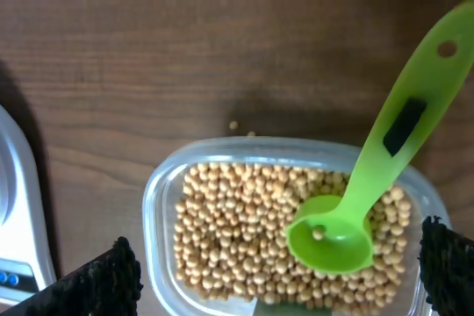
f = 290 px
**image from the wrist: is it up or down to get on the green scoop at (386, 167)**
up

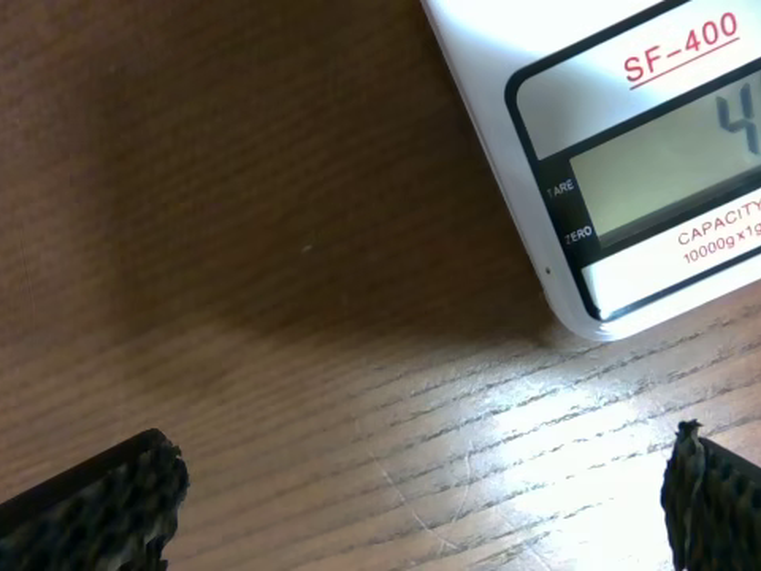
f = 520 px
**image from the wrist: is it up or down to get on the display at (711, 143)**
up

